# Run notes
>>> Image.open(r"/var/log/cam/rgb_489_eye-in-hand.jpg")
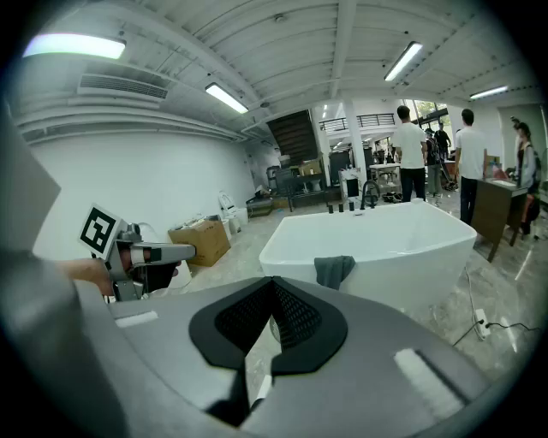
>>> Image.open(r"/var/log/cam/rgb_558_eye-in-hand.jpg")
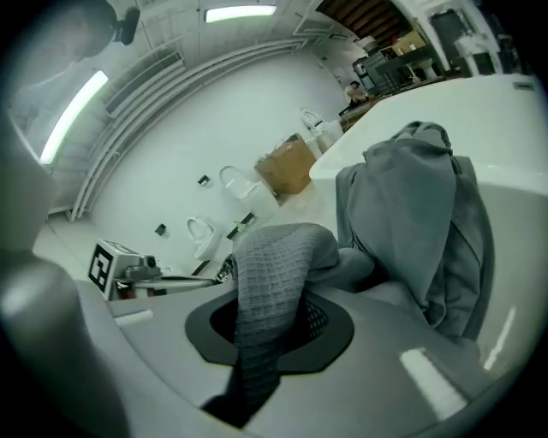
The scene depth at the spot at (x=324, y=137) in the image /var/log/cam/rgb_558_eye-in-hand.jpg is 1.9 meters.
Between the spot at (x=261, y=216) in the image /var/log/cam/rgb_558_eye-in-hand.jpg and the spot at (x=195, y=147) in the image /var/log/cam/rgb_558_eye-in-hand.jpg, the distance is 1.5 meters.
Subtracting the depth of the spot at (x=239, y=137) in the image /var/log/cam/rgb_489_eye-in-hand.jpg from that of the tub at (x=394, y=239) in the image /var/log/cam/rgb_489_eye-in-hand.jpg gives -2.6 meters.
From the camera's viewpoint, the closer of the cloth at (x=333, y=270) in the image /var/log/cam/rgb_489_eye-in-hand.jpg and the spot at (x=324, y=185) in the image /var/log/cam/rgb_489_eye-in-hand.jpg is the cloth at (x=333, y=270) in the image /var/log/cam/rgb_489_eye-in-hand.jpg.
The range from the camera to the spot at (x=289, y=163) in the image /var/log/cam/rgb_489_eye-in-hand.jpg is 3.6 meters.
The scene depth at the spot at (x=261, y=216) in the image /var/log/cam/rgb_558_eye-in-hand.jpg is 1.8 meters.
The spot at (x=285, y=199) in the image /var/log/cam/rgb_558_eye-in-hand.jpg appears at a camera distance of 1.8 meters.
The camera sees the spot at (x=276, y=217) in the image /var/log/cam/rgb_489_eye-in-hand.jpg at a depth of 3.1 meters.
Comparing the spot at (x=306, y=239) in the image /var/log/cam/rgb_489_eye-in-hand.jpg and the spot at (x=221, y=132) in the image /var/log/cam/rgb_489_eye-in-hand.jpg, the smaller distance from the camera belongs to the spot at (x=306, y=239) in the image /var/log/cam/rgb_489_eye-in-hand.jpg.
